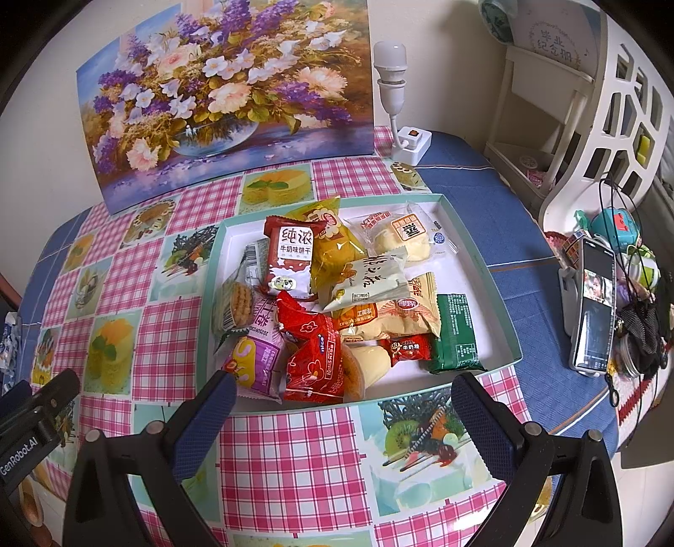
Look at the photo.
Are the camera and the crumpled red packet at 314,358 separated by more than 4.6 in? Return JSON. Answer: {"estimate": true}
Nearer to camera: the white packet at 365,282, or the brown-red milk biscuit packet at 291,257? Return JSON. Answer: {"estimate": "white packet"}
Calculate the distance from the purple packet at 253,366 to the flower painting at 228,93. Measure in inches. Return JSON. Answer: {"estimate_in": 16.8}
The tray at 504,320 closer than 13 in to the lens? Return JSON. Answer: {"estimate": true}
Quick sanity check: the dark green packet at 457,333 more than 20 in out from the camera? Return JSON. Answer: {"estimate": false}
Compared with the tan packet at 392,316, is the purple packet at 253,366 closer to the camera? Return JSON. Answer: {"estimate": true}
Is the yellow packet at 333,240 less than 4 in away from where the picture was taken? Return JSON. Answer: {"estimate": false}
Find the distance between the flower painting at 228,93 and the camera. Measure in inches. Return JSON. Answer: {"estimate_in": 11.8}
